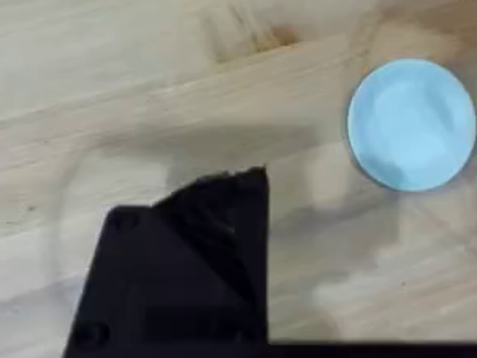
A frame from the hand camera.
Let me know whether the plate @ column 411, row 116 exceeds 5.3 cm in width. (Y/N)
Y.
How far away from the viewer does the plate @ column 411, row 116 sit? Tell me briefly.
The depth of the plate @ column 411, row 116 is 50.3 cm.
